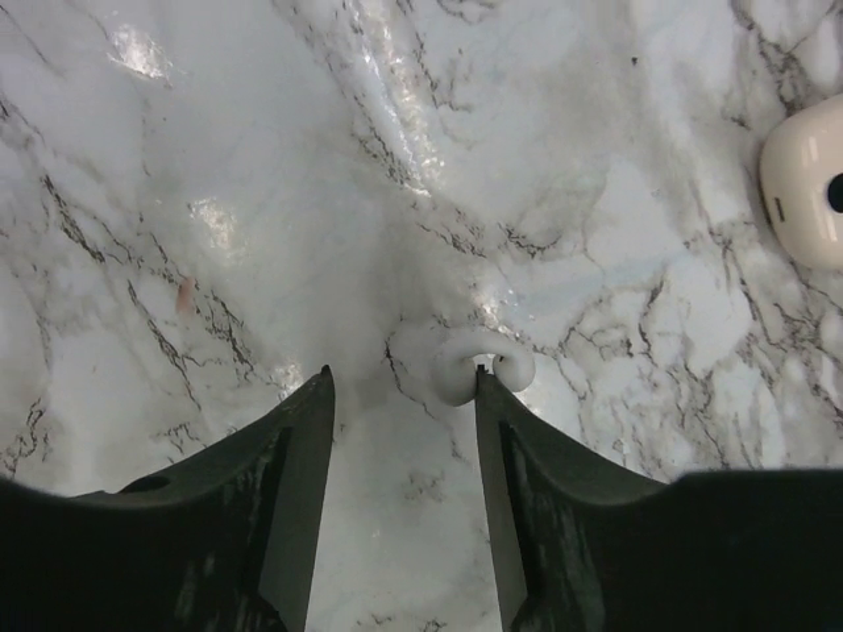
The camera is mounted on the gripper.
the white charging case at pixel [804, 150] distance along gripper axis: 0.06 meters
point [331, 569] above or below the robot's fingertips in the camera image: below
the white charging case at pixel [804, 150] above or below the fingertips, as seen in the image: above
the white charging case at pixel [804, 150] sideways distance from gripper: 0.12 meters to the right
